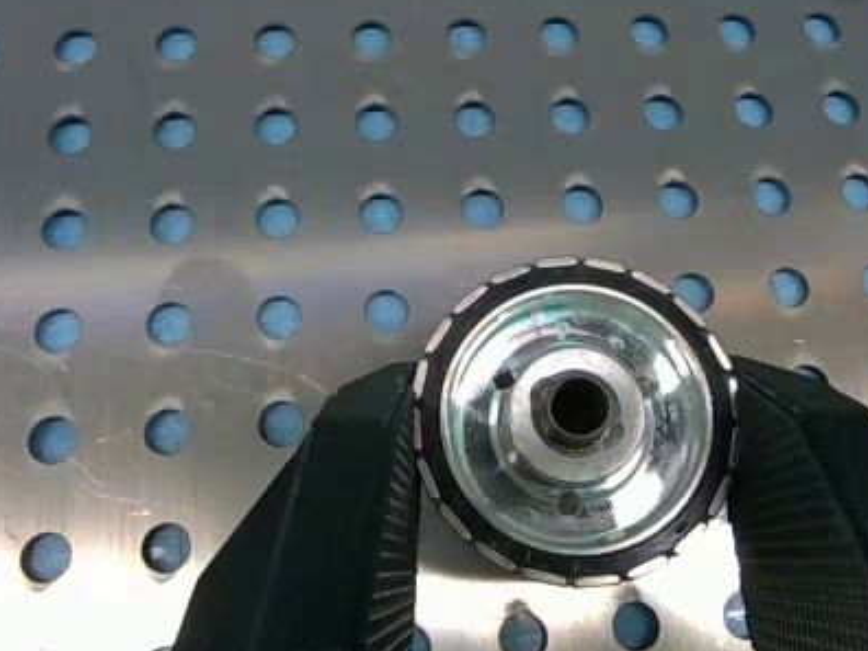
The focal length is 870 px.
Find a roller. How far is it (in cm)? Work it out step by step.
Position in the image: (577, 415)
Edges: (575, 259), (575, 584)
Span in the image = 584 - 259 = 325 px
Real span ≈ 3.5 cm
Distance from the camera = focal length × real span / span in the image = 870 × 3.5 / 325 = 9.4 cm
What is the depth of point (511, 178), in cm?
15.2
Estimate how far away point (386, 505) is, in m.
0.07
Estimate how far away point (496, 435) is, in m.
0.09
